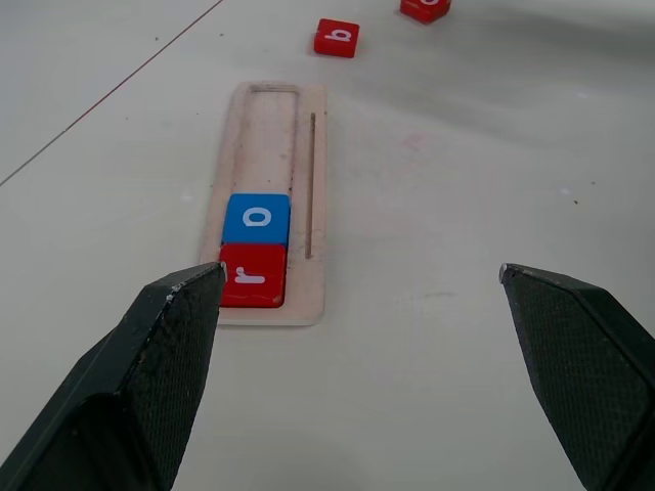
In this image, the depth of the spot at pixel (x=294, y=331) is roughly 15.5 centimeters.
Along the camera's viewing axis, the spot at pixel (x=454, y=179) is 20.5 centimeters out.
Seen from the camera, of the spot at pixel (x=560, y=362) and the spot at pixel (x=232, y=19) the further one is the spot at pixel (x=232, y=19).
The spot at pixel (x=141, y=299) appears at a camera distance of 7.1 centimeters.
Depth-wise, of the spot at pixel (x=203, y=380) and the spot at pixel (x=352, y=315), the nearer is the spot at pixel (x=203, y=380).
